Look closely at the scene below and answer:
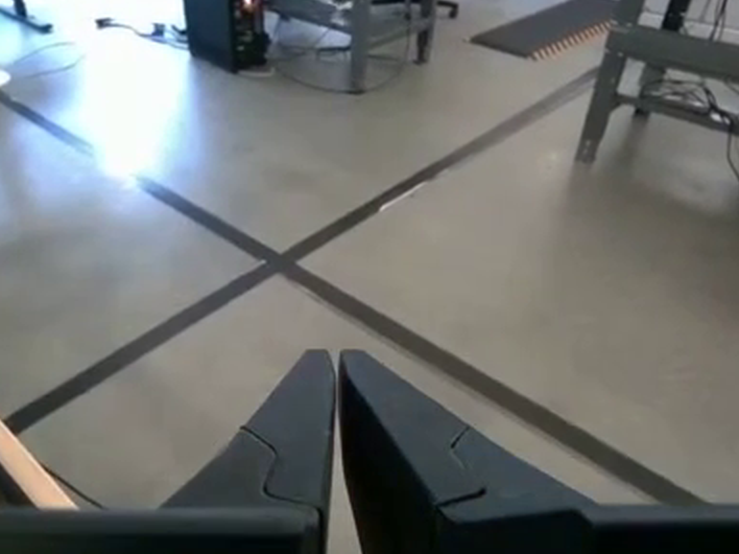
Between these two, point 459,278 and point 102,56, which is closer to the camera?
point 459,278

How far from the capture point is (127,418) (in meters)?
1.551

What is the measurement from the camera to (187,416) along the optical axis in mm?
1572

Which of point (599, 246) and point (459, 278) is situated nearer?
point (459, 278)

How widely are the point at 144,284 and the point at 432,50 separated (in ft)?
8.248

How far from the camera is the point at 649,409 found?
1.711 meters

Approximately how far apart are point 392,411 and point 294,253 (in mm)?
2096

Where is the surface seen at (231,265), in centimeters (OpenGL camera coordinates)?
(-46.9, 3.9, -207.9)

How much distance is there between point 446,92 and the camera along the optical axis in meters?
3.307

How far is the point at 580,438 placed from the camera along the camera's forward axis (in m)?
1.624

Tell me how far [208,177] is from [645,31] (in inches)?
67.28

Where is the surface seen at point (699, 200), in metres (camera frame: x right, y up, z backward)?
(1.245, 0.293, -2.561)

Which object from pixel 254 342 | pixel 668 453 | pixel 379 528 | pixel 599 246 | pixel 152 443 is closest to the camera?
pixel 379 528

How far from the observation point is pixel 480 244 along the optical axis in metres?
2.265

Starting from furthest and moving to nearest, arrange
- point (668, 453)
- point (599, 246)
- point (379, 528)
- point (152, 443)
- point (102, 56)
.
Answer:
point (102, 56)
point (599, 246)
point (668, 453)
point (152, 443)
point (379, 528)

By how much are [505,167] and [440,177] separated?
291mm

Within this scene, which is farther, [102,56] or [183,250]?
[102,56]

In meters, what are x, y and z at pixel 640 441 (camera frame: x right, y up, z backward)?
(0.654, -0.404, -1.628)

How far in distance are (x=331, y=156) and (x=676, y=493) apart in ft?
5.900

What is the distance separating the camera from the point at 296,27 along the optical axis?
3730 mm

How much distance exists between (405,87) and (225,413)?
2.281m

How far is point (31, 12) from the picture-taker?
13.867 ft

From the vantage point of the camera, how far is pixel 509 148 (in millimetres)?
2844
